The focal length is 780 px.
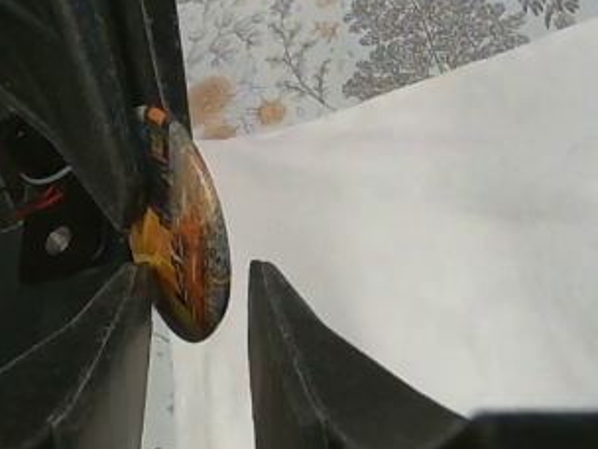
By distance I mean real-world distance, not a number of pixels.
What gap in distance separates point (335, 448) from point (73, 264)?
0.444m

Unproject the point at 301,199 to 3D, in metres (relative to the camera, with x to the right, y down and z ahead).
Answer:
(0.001, -0.014, 0.435)

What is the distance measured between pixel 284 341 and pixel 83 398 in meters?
0.030

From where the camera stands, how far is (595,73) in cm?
40.1

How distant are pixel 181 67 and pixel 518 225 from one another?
0.266 metres

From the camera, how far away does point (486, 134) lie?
40.6 cm

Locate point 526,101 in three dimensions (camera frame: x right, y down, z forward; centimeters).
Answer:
(11.5, -6.3, 40.8)

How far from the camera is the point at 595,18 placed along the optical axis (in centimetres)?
41.7

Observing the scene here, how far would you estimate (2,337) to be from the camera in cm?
48.0

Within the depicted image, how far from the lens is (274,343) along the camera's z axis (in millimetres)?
104

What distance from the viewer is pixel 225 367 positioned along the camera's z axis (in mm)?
402

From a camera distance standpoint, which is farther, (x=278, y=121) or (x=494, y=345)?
(x=278, y=121)

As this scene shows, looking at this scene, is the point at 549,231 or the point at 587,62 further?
the point at 587,62

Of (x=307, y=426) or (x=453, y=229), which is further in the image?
(x=453, y=229)

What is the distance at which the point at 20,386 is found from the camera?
0.084 metres

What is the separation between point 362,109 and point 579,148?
12.0 cm

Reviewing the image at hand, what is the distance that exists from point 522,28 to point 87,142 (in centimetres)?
34.9

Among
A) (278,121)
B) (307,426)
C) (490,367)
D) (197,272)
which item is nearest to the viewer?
(307,426)

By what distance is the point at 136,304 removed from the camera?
12.1 centimetres

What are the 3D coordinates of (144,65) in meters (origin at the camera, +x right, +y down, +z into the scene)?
(-0.029, -0.029, 0.140)

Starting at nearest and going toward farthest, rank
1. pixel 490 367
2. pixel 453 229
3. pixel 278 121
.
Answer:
1. pixel 490 367
2. pixel 453 229
3. pixel 278 121

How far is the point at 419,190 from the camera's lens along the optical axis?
0.407 meters

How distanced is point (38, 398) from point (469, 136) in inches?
14.00
